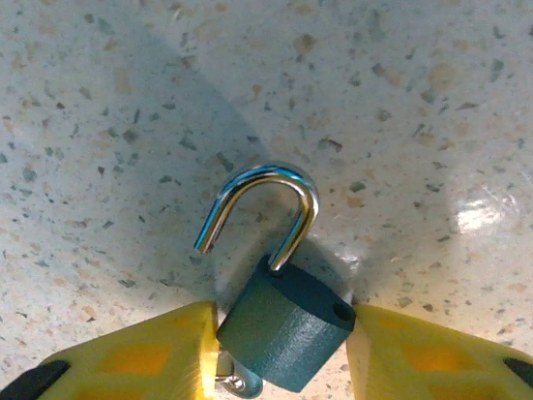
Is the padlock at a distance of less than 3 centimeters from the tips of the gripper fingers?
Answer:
yes
